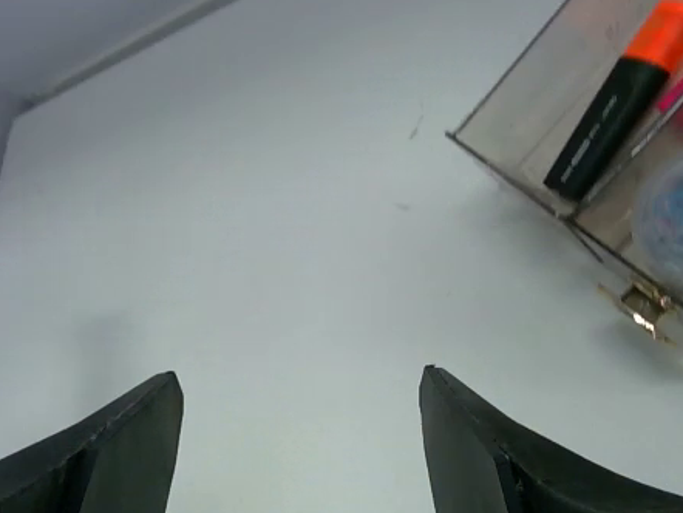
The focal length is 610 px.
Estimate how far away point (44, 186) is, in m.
0.722
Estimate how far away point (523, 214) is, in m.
0.339
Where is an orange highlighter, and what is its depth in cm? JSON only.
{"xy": [669, 30], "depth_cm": 29.4}
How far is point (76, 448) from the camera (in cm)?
9.5
